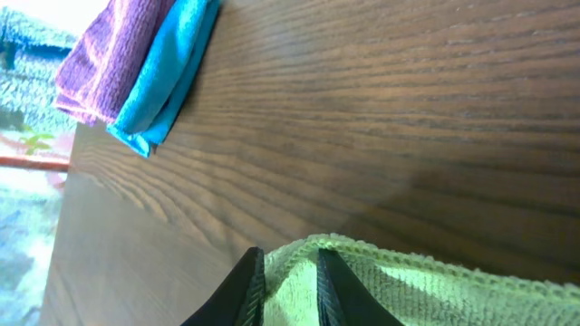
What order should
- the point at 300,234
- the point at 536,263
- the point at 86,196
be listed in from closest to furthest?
the point at 536,263 → the point at 300,234 → the point at 86,196

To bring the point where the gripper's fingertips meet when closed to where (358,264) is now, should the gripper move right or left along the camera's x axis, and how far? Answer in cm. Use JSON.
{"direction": "right", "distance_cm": 2.3}

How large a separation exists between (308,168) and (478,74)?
90mm

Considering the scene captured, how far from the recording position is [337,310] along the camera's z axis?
6.0cm

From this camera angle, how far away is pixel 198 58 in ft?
0.875

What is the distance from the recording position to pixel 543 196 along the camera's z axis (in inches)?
3.74

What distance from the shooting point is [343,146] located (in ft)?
0.496

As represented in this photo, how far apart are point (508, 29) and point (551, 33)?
1.3cm

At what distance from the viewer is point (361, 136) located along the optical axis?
0.476 ft

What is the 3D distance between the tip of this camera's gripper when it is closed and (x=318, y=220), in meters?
0.063

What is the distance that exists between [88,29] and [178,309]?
0.280 metres

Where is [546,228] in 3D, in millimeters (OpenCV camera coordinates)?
(83, 22, 93)

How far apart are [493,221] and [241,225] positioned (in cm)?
14.3

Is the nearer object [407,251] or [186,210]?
[407,251]

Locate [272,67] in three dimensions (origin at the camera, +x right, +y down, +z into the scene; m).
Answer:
(-0.010, -0.064, 0.200)

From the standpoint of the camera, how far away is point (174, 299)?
248 mm

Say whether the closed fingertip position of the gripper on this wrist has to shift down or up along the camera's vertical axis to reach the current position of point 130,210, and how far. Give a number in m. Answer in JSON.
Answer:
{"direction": "down", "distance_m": 0.023}

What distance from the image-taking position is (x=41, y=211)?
0.779 m

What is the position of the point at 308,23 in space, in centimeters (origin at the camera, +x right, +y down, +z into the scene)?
(1.3, -8.6, 18.2)

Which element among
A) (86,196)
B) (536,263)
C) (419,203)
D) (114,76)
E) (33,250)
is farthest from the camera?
(33,250)

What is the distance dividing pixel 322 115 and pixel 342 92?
0.054ft

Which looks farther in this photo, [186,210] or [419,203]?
[186,210]

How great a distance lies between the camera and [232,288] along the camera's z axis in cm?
6.9

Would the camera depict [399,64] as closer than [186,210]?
Yes

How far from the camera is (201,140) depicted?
0.252 metres

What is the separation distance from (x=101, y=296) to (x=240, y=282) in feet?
1.327

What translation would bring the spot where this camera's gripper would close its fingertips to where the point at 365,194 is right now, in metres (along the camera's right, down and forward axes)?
(0.037, -0.019, 0.044)
